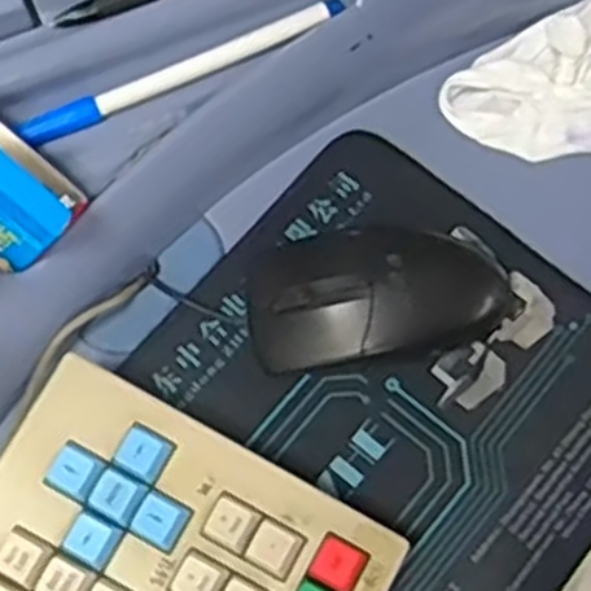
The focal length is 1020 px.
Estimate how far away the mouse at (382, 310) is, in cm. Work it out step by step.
Edge pixels: (248, 316), (508, 274)
Actual size ≈ 11.2 cm
Apparent size = √((508 − 248)² + (316 − 274)²) = 263 px
Depth = focal length × actual size / apparent size = 1020 × 11.2 / 263 = 43.4 cm
